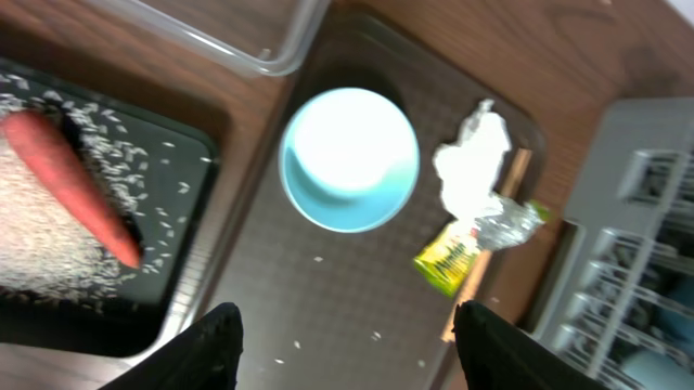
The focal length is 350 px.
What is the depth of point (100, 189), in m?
0.276
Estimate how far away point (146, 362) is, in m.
0.062
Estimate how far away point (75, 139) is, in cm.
26.7
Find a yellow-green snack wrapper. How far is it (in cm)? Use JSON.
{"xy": [445, 261], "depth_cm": 38.6}
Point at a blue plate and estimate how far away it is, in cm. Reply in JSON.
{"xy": [352, 212], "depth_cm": 32.8}
